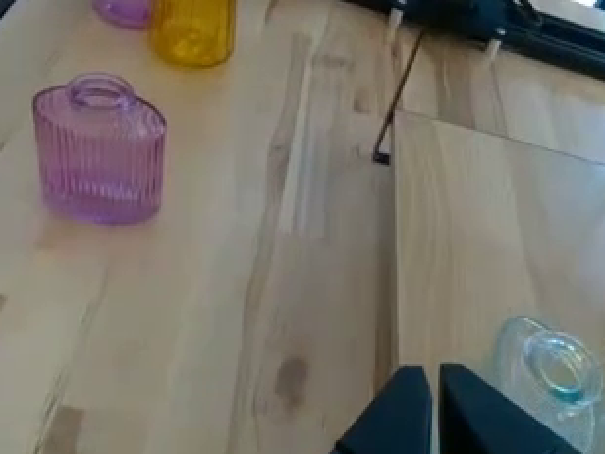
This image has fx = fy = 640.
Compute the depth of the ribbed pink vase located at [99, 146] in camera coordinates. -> The depth is 343 millimetres.
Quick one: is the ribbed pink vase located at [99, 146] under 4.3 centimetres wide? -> No.
